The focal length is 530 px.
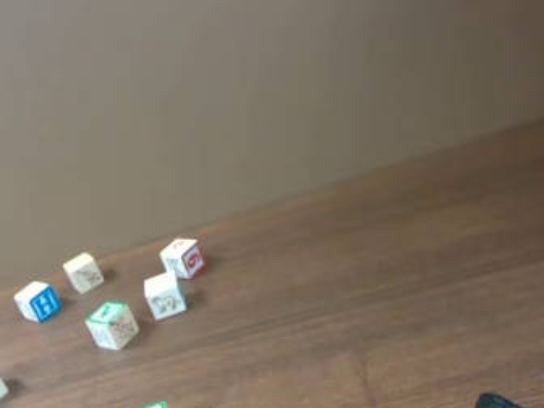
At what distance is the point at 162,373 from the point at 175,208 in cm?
25.3

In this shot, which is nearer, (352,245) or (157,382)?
(157,382)

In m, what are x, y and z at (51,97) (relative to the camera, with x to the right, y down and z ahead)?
(-0.237, -0.114, 0.545)

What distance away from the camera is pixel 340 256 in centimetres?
49.3

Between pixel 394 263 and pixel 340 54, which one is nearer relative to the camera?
pixel 394 263

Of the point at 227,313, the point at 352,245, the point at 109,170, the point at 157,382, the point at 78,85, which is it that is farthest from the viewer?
the point at 109,170

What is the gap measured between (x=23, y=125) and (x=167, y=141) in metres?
0.158

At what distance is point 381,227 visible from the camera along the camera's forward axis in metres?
0.523

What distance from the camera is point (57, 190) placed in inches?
23.16

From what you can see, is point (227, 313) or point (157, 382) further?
point (227, 313)

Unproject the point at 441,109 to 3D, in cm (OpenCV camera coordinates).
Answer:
(18.9, -10.7, 62.3)

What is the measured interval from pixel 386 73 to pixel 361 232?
188 mm

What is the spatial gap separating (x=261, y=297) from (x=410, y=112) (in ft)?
0.955

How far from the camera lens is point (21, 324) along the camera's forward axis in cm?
53.3

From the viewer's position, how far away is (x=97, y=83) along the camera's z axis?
0.547m

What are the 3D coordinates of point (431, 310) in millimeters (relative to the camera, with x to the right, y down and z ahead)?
(116, 78, 397)

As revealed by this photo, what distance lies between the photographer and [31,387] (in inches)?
16.88

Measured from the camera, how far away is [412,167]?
2.055 ft

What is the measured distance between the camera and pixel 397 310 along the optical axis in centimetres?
40.6

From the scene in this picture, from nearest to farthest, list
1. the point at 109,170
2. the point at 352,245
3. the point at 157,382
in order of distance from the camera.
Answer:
the point at 157,382 < the point at 352,245 < the point at 109,170

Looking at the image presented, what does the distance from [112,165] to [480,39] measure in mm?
426

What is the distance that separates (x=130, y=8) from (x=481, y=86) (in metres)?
0.394

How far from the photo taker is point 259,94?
58.1 cm
